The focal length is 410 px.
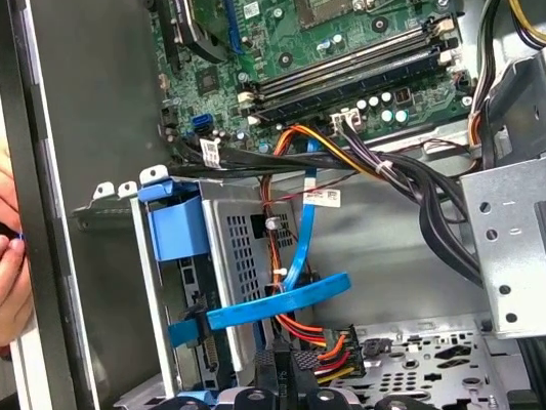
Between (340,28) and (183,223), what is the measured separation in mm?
208

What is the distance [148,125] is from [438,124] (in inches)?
8.97

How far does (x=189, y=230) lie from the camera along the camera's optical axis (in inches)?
7.89

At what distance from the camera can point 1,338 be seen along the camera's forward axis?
436 millimetres

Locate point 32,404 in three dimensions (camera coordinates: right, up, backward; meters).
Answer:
(-0.285, -0.236, -0.462)

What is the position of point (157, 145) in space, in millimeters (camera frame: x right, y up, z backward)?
(-99, 51, -344)

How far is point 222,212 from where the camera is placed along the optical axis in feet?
0.72

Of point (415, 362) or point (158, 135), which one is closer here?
point (415, 362)

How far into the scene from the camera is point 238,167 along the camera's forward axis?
27.8cm

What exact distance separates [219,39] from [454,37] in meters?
0.17

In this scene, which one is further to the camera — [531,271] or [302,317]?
[302,317]

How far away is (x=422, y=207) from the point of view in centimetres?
21.3

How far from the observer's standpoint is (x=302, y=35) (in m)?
0.33

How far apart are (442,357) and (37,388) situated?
0.45 metres

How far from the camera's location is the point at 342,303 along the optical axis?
1.091 feet

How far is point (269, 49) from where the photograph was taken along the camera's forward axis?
33.5 cm

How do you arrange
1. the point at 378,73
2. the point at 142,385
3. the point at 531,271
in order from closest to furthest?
the point at 531,271 → the point at 142,385 → the point at 378,73

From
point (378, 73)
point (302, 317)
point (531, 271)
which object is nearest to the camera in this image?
point (531, 271)

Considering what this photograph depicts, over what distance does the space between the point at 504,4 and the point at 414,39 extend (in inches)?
2.35

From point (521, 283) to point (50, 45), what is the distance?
0.27m

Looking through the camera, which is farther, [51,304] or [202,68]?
[202,68]

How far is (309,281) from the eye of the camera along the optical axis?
0.978ft

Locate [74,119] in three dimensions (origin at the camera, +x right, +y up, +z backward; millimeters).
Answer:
(-124, 53, -248)
